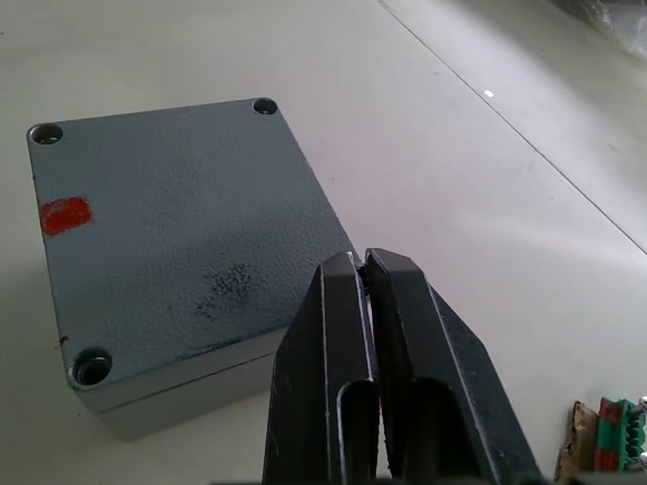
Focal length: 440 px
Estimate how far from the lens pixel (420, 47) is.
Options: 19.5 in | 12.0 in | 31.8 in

12.0 in

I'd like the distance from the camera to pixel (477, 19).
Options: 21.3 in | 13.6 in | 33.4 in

13.6 in

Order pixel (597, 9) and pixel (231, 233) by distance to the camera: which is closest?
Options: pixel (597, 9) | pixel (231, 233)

pixel (231, 233)

